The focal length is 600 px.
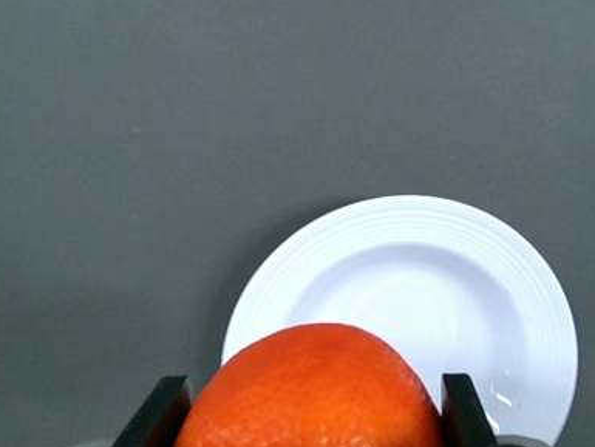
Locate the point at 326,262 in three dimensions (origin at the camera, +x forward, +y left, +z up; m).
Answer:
(0.358, -0.018, -0.023)

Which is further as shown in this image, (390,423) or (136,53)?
(136,53)

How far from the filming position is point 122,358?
39.9 cm

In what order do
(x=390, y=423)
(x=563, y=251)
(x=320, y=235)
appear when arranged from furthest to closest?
(x=563, y=251)
(x=320, y=235)
(x=390, y=423)

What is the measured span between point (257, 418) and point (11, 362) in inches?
12.94

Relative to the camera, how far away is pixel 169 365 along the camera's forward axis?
400mm

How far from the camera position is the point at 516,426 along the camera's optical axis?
38.6 centimetres

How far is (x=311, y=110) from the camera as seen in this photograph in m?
0.371

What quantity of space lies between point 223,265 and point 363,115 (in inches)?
5.12

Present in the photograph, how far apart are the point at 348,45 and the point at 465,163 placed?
105mm

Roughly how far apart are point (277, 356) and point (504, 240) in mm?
253

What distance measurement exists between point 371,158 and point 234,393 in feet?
0.860

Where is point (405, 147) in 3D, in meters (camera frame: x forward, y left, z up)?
(0.374, -0.069, 0.048)

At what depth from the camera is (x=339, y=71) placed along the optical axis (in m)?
0.367

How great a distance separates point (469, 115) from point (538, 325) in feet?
0.463

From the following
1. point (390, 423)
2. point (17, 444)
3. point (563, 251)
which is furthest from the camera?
point (17, 444)

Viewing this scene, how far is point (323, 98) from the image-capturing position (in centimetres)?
37.0

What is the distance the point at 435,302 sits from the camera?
0.380m

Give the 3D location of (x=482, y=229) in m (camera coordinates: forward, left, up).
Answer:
(0.355, -0.113, -0.004)

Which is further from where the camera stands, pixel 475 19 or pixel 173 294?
pixel 173 294

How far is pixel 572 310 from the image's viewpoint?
15.42 inches

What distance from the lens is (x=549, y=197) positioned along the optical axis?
379mm

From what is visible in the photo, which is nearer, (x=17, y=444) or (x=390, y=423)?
(x=390, y=423)
